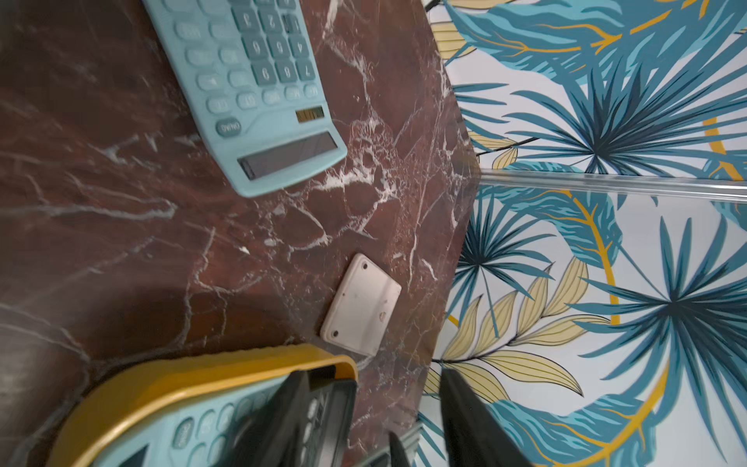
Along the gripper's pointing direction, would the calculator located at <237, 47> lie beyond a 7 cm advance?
Yep
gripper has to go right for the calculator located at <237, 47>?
Nope
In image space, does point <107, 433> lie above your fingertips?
Nope
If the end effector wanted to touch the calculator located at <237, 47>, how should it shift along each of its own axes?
Left: 10.1 cm; up: 11.6 cm; forward: 17.1 cm
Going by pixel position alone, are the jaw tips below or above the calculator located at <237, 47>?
Below
